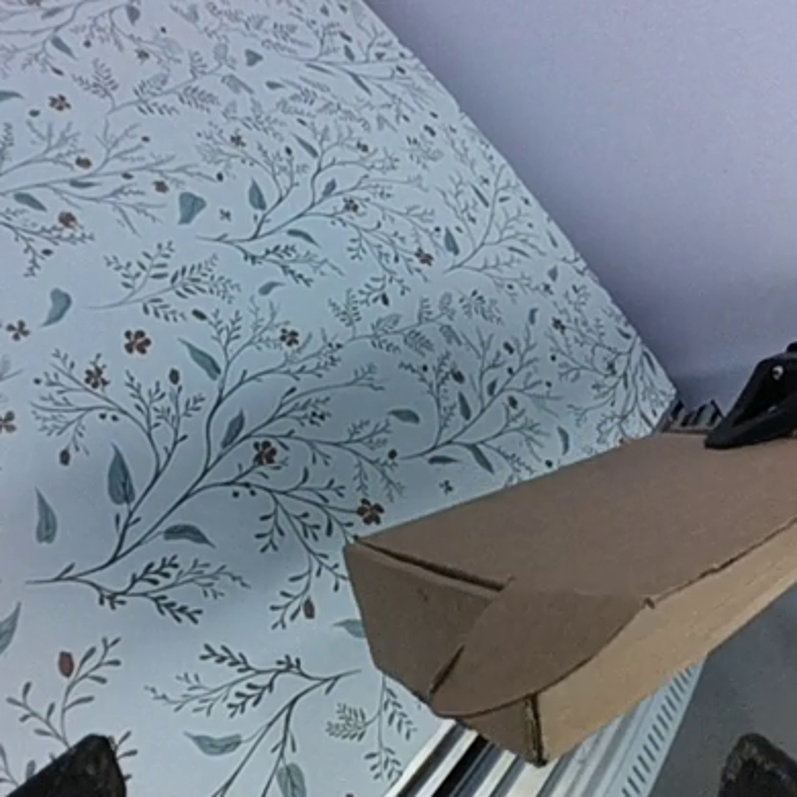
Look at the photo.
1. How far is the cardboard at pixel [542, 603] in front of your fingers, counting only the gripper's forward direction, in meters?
It's 0.067 meters.
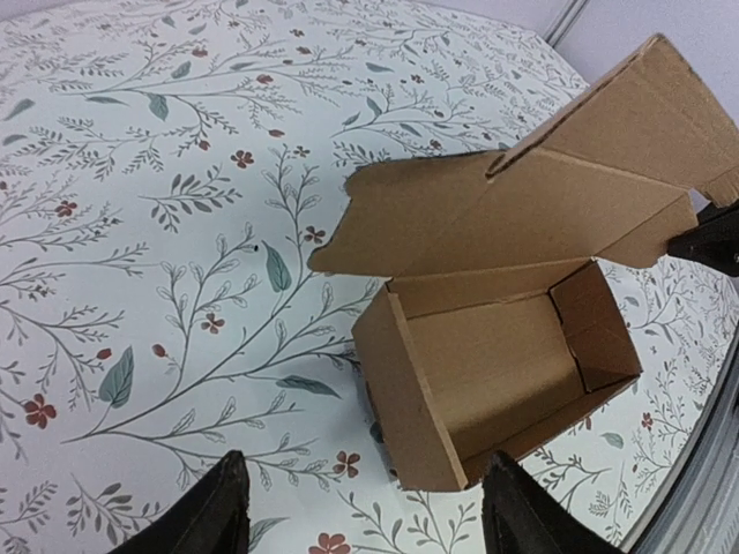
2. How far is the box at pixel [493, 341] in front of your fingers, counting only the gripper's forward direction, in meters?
It's 0.146 meters.
